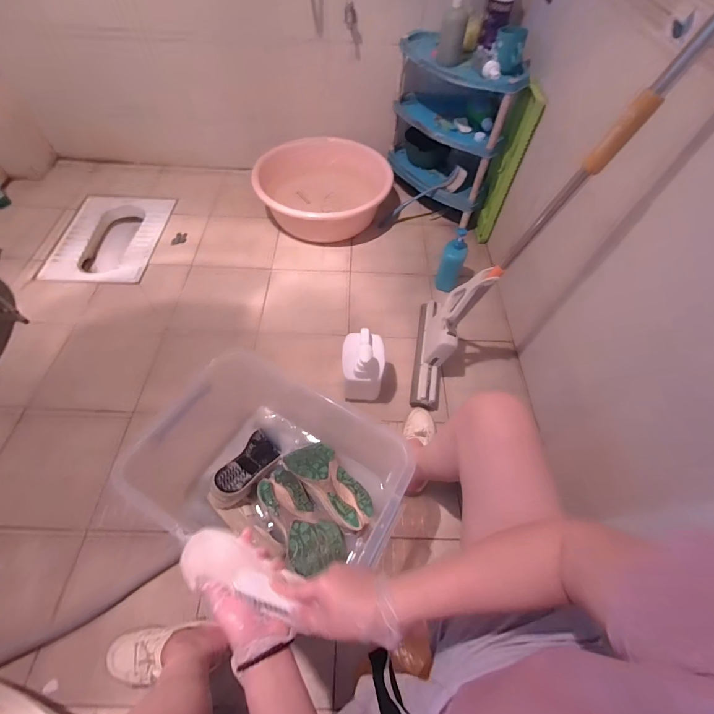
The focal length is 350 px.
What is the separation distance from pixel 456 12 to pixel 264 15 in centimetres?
66.3

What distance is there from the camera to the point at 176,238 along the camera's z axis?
140.3 cm

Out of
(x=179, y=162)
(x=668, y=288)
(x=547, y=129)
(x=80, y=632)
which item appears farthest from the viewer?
(x=179, y=162)

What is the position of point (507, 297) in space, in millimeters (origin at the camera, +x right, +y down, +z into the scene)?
(518, -203, 1202)

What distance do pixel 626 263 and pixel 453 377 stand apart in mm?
527

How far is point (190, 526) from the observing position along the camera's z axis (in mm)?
793

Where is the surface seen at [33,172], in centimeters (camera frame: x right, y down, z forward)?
(-141.9, -80.6, 153.1)

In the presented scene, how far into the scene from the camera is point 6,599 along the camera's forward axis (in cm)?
73.9

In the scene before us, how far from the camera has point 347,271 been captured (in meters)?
1.345

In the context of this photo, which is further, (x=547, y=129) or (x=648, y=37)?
(x=547, y=129)

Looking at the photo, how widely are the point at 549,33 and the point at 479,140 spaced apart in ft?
1.006

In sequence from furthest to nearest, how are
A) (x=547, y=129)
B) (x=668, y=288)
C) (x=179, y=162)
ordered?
(x=179, y=162), (x=547, y=129), (x=668, y=288)

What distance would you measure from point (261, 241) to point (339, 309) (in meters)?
0.477

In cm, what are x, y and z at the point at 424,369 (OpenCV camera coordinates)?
(20.0, 3.7, 103.1)

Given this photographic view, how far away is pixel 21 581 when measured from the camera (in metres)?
0.764

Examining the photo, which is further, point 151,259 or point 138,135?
point 138,135

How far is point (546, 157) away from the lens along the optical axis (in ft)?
3.397

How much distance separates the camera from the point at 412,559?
83.1 cm

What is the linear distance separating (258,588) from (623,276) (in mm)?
880

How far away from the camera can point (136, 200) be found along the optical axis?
5.254 ft

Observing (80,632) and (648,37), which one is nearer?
(648,37)

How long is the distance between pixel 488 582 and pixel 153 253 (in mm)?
1487

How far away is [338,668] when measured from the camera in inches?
27.90
